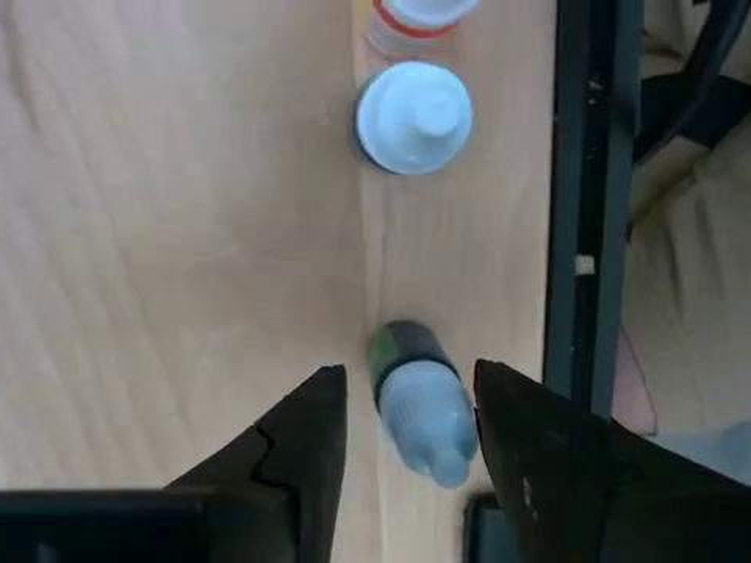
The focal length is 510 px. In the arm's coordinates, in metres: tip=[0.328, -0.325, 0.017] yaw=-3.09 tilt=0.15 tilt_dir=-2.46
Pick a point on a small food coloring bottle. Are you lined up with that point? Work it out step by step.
Small food coloring bottle: pixel (415, 410)
Where the gripper would land: (407, 375)
Gap right in the image ≈ -0.002 m
Gap up in the image ≈ -0.001 m
Image right, in the arm's axes = (cos(yaw), sin(yaw)) = (cos(-3.09), sin(-3.09)) = (-0.999, -0.052)
Image up, in the arm's axes = (-sin(yaw), cos(yaw)) = (0.052, -0.999)
Move = gap right * image right + gap up * image up = -0.002 * (-0.999, -0.052) + (-0.001) * (0.052, -0.999) = (0.002, 0.001) m
Target = tip + move = (0.328, -0.325) + (0.002, 0.001) = (0.330, -0.324) m
Distance to move = sqrt(0.002^2 + 0.001^2) = 0.002 m
Lined up (within 0.02 m)? 0.002 < 0.02, so yes
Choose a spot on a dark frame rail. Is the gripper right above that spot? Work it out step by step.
Dark frame rail: pixel (592, 204)
Where the gripper would land: (407, 375)
Gap right in the image ≈ 0.046 m
Gap up in the image ≈ 0.035 m
Image right, in the arm's axes = (cos(yaw), sin(yaw)) = (cos(-3.09), sin(-3.09)) = (-0.999, -0.052)
Image up, in the arm's axes = (-sin(yaw), cos(yaw)) = (0.052, -0.999)
Move = gap right * image right + gap up * image up = 0.046 * (-0.999, -0.052) + 0.035 * (0.052, -0.999) = (-0.044, -0.037) m
Target = tip + move = (0.328, -0.325) + (-0.044, -0.037) = (0.284, -0.362) m
Distance to move = sqrt((-0.044)^2 + (-0.037)^2) = 0.057 m
Lined up (within 0.02 m)? 0.057 >= 0.02, so no
